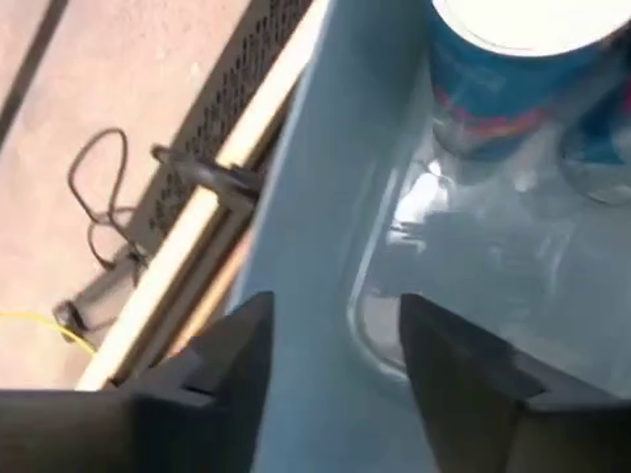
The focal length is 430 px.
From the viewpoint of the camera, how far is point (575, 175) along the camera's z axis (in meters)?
0.215

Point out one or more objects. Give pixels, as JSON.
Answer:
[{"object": "blue can", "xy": [508, 61]}]

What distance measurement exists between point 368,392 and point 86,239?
4.594 feet

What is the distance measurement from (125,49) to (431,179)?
55.82 inches

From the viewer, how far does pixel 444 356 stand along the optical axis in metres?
0.080

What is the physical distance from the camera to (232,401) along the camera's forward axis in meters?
0.065

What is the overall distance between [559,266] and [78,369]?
5.144ft

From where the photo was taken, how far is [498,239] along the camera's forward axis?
23.2 cm

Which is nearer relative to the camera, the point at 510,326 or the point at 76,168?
the point at 510,326

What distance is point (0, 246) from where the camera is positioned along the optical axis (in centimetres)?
152.0

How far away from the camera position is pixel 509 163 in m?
0.229

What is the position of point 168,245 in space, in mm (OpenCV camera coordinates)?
(-99, 6, 285)

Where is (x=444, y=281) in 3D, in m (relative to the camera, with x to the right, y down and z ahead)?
(0.072, 0.025, 0.240)

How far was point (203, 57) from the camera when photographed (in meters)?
1.261

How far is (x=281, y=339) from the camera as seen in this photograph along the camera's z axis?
198 millimetres

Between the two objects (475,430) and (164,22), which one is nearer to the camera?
(475,430)

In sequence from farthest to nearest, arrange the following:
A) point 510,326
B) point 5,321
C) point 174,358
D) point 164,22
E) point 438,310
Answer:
1. point 5,321
2. point 164,22
3. point 510,326
4. point 438,310
5. point 174,358

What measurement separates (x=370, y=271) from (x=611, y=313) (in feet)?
0.406
